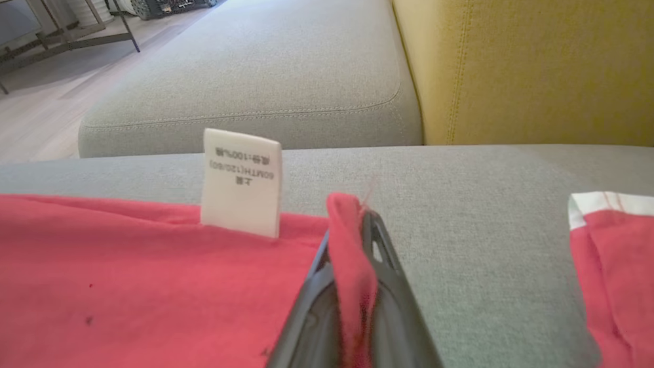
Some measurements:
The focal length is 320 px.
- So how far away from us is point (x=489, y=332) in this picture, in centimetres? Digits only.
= 14.9
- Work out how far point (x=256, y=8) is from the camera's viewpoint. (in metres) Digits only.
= 0.860
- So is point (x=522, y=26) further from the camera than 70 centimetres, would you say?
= No
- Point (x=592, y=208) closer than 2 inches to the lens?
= No
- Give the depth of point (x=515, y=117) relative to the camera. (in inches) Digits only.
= 15.0
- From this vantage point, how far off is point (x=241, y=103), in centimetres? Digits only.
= 48.8
